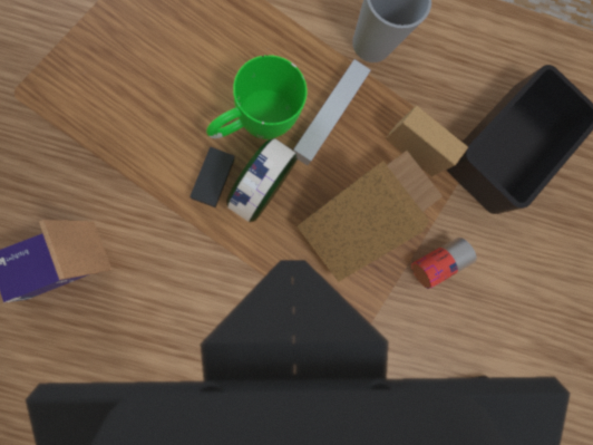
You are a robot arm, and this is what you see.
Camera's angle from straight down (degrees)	10
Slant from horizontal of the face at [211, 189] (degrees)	0
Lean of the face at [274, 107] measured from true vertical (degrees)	90
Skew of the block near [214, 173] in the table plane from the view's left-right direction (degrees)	71
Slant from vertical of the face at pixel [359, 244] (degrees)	47
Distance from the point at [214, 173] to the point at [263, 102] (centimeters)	10.5
